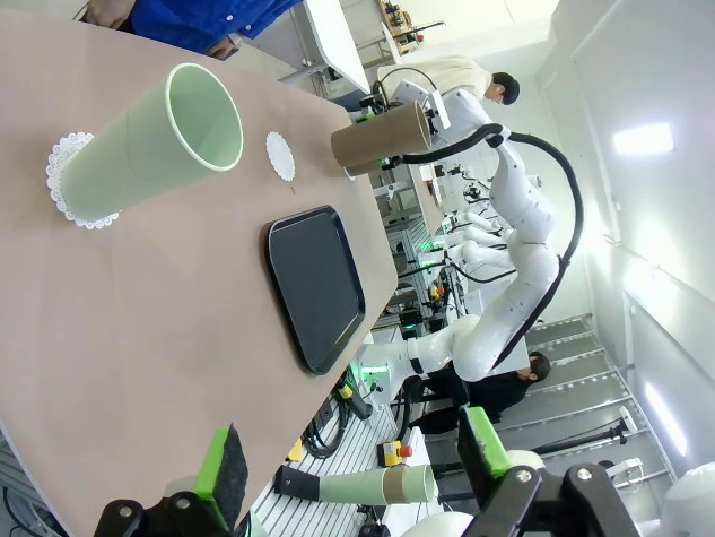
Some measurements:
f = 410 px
Say the depth of the mint cup at (156, 145). Answer in cm.
24 cm, roughly.
The spot at pixel (302, 93) and the spot at pixel (95, 148): which is further from the camera?
The more distant is the spot at pixel (302, 93).
Which of these is closer to the viewer: the spot at pixel (559, 63) or the spot at pixel (611, 150)?
The spot at pixel (611, 150) is nearer the lens.
Given 200 cm, is the spot at pixel (380, 25) nearer the camera than that?
No.
